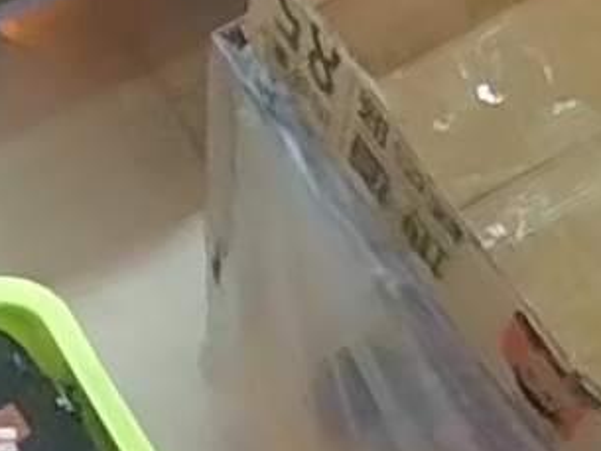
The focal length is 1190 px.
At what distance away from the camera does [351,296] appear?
920 millimetres

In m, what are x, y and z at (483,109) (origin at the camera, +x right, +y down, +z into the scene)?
(0.141, -0.089, 0.943)

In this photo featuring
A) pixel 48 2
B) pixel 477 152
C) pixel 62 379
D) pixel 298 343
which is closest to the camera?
pixel 62 379

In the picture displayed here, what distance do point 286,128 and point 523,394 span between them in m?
0.266

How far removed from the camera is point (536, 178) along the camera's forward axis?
926mm

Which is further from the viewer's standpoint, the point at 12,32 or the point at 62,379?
the point at 12,32

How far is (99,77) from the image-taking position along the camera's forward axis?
1779 mm

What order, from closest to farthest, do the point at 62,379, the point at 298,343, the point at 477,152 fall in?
the point at 62,379 < the point at 477,152 < the point at 298,343

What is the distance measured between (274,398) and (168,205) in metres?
0.677

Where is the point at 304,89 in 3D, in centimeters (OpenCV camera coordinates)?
(0.2, -10.1, 89.6)

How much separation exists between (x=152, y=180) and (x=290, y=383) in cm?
74.9

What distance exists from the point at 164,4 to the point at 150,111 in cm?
16.0

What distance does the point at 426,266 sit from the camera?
844mm

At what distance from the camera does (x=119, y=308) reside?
1.841m

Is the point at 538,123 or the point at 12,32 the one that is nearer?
the point at 538,123

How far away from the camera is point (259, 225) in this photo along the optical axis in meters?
1.048

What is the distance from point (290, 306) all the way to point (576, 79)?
0.312m

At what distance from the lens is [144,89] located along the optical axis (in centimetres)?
179.3

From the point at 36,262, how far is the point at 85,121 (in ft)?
0.759

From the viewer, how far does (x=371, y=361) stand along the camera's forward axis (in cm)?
95.2

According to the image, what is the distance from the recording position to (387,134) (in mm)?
808

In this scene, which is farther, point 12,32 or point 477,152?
point 12,32

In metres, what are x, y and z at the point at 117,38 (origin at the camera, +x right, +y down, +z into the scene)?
(-0.272, -0.277, 1.763)
